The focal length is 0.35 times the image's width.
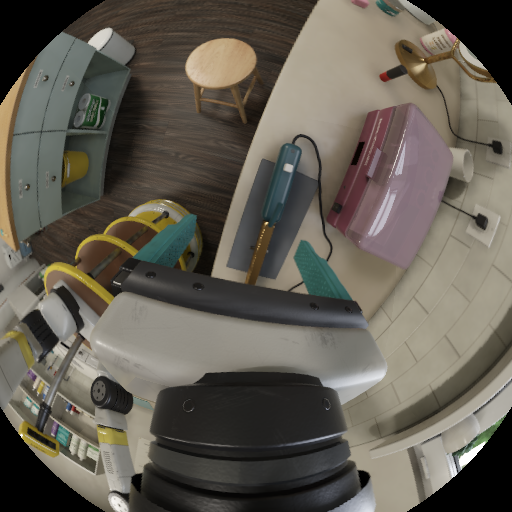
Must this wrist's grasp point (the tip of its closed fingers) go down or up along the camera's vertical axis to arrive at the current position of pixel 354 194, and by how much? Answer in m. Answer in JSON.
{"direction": "up", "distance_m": 0.078}

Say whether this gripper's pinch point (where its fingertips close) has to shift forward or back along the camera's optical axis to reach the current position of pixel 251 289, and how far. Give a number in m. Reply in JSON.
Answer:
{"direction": "back", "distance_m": 0.110}

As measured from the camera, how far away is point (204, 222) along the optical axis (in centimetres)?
119.2

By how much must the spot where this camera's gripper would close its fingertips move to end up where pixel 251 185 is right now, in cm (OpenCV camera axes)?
(0.1, -10.1, 10.5)

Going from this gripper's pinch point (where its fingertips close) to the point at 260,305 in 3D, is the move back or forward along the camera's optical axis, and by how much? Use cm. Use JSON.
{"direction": "back", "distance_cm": 11.7}

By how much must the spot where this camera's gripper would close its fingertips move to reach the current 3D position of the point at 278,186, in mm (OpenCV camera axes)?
(43, -87, 74)

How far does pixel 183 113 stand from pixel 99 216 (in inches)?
42.42

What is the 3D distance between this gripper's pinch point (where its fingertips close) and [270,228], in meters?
0.11

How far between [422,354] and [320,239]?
41.1 cm

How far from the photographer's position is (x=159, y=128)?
847 mm

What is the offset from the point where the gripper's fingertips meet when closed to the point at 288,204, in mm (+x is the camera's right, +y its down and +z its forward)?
(66, -72, 120)

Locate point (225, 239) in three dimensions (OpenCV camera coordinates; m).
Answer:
(-0.058, -0.031, 0.336)

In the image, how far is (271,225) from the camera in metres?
0.28

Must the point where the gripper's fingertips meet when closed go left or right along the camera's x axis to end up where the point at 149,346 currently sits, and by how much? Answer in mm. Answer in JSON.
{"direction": "left", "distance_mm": 20}

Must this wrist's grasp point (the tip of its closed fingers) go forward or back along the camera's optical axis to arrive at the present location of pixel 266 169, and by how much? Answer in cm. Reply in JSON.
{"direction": "forward", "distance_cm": 8.9}

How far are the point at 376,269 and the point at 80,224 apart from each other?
2123 millimetres

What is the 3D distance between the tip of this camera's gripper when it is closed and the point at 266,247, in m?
0.13

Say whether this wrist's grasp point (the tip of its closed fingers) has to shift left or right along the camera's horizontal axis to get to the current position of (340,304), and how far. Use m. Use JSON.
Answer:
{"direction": "right", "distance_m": 0.051}

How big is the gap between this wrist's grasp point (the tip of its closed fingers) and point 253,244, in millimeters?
155

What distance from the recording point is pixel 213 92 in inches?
30.11
